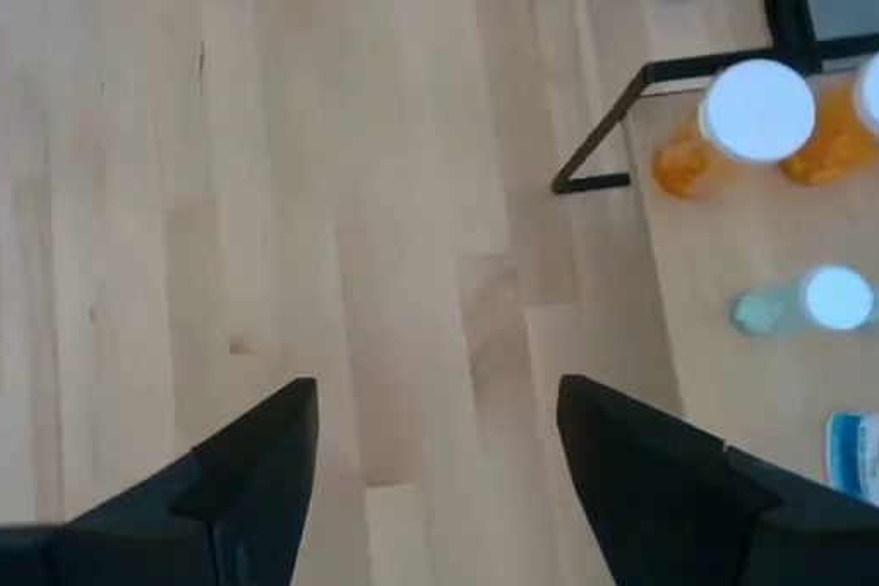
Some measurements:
(1) Would the gripper, opening to 7 cm, be too small for the white cap at (x=758, y=112)?
Solution: No.
(2) Right or left: which way would the white cap at (x=758, y=112) need to move to be horizontally centred in the frame?
Solution: left
